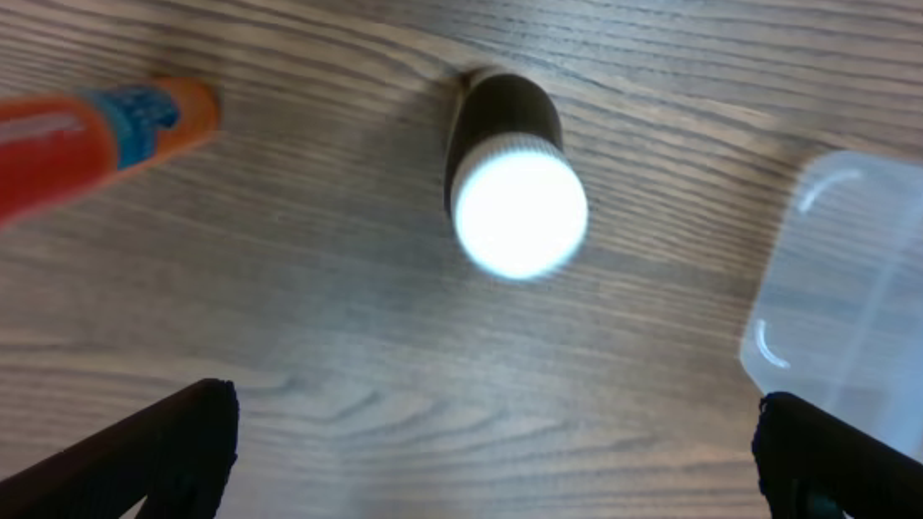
1. If this photo were rotated a quarter turn anticlockwise, which part would the container near (888, 325) end up in, bottom or top?
(A) top (B) bottom
A
2. Reading the camera's view from left to right, is the gripper reached before the orange tube?
(A) yes (B) no
B
3. After a horizontal flip of the picture, which one should I tell a viewer is the leftmost, the white cap near (520, 211) or the orange tube?
(A) the white cap (B) the orange tube
A
